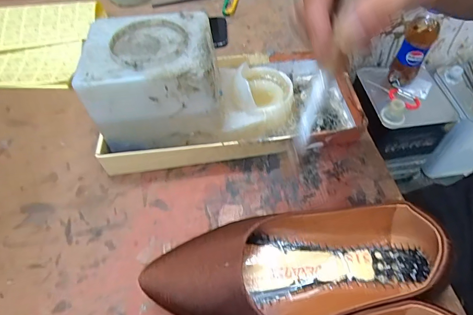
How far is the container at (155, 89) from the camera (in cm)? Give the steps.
Opposite edges: (71, 81), (220, 81)
Physical size: about 15.5 cm
Size in pixels = 220 - 71 = 149 px
Focal length: about 330 px
Distance = focal length * physical size / size in pixels = 330 * 15.5 / 149 = 34.3 cm
